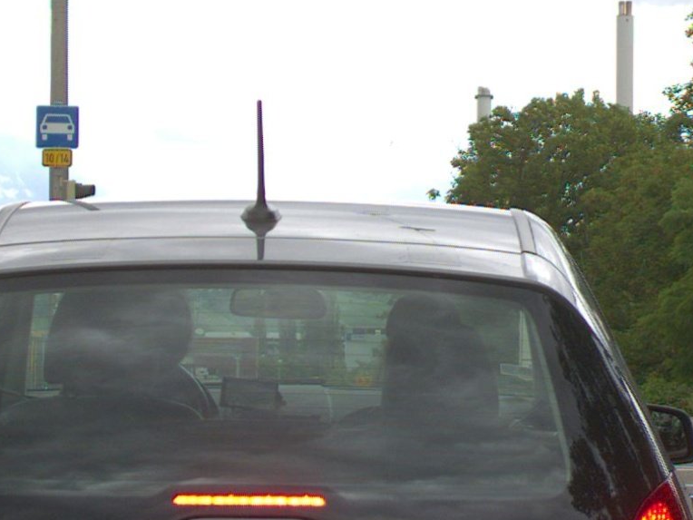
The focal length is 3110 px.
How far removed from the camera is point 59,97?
4345 centimetres

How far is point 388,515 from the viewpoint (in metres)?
5.49

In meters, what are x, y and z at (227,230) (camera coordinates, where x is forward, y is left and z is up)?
(5.50, 0.21, 0.05)

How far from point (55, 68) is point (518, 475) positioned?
38678 millimetres

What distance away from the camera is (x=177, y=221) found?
5.71 m

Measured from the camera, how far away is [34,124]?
43.6 metres

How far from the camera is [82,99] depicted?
46351mm

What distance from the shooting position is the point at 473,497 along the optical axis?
5.15m

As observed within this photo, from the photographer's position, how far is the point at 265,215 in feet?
20.0

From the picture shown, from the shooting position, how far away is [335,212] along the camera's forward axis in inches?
233

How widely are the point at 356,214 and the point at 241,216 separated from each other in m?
0.28

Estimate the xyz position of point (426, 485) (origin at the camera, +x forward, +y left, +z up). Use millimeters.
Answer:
(5195, -134, -375)

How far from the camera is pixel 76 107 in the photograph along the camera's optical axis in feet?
143

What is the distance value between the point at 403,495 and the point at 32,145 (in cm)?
3869

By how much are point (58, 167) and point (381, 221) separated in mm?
37586

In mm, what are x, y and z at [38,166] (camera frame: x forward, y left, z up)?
(43106, 4260, 1279)
